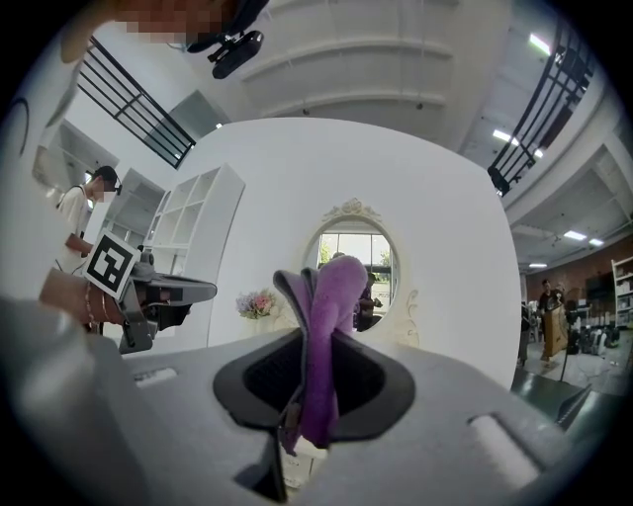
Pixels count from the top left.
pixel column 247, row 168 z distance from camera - 1172 millimeters
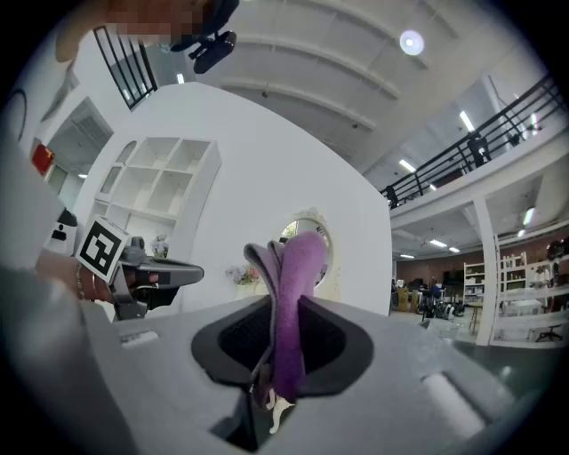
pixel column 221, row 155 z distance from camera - 1092 millimeters
